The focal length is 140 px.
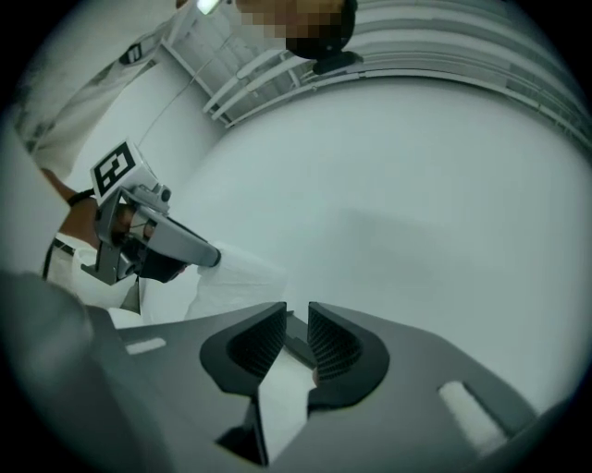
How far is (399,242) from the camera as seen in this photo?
24.7 cm

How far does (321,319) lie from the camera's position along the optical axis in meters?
0.085

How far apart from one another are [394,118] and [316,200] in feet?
1.655

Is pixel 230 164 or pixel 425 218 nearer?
pixel 425 218

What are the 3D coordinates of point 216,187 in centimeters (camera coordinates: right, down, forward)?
(-51.8, -30.5, 78.8)

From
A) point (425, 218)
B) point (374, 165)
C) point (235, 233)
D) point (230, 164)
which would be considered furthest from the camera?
point (230, 164)

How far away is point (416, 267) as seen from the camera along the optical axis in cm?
21.3

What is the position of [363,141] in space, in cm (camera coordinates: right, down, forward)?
(22.9, -32.5, 40.6)

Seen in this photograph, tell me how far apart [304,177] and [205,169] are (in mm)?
1310

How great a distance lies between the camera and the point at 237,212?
0.534m

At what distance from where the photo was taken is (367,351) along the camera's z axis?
45mm

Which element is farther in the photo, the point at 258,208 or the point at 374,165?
the point at 258,208

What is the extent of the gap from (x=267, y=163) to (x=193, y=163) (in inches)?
70.59

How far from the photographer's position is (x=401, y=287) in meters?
0.213

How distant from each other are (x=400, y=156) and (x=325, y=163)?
9.42 inches

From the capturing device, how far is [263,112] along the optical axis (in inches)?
51.43

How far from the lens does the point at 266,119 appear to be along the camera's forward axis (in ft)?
3.404
